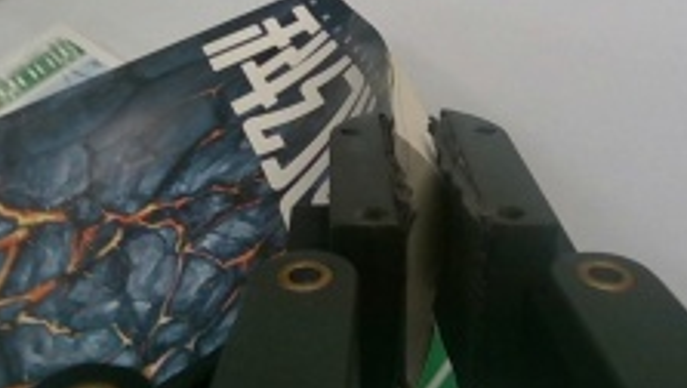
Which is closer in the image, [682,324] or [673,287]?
[682,324]

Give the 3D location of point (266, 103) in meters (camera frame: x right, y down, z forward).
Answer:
(-0.029, -0.035, 0.251)

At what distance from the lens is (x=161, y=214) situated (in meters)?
0.222

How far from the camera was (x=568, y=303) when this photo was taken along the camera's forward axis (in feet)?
0.224

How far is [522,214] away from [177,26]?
261 millimetres

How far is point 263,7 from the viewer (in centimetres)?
29.5

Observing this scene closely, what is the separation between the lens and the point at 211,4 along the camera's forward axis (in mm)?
315

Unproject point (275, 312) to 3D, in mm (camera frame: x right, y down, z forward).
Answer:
(-6, 11, 66)

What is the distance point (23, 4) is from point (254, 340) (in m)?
0.322

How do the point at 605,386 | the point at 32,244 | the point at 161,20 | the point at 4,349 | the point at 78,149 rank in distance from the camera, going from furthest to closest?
the point at 161,20
the point at 78,149
the point at 32,244
the point at 4,349
the point at 605,386

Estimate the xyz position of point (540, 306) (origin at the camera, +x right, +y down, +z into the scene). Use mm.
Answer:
(22, 12, 75)

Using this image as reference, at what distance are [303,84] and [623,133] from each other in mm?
123

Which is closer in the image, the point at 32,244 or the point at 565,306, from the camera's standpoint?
the point at 565,306

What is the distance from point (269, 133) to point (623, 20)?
169 millimetres

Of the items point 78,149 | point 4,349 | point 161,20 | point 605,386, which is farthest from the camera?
point 161,20

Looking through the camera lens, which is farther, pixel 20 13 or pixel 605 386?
pixel 20 13

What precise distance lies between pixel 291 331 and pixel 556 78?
235 mm

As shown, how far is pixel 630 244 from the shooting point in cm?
22.4

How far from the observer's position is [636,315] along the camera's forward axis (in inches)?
2.58

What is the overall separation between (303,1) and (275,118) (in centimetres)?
7.9

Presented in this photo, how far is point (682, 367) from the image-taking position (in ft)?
0.193

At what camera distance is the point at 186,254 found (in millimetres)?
212

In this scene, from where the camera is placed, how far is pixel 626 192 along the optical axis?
0.236 metres
